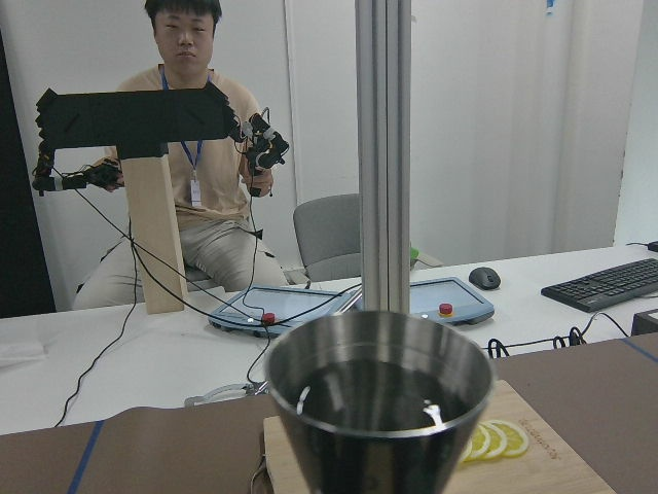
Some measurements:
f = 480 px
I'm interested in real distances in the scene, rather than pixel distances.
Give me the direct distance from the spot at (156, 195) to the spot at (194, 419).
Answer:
68.2 centimeters.
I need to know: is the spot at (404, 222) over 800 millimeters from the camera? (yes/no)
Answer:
No.
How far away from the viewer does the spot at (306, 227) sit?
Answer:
191.9 centimeters.
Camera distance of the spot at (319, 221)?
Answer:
194.0 centimeters.
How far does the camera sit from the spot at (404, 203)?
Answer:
61.3 centimeters.
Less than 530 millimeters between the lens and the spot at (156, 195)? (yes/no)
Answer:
No.
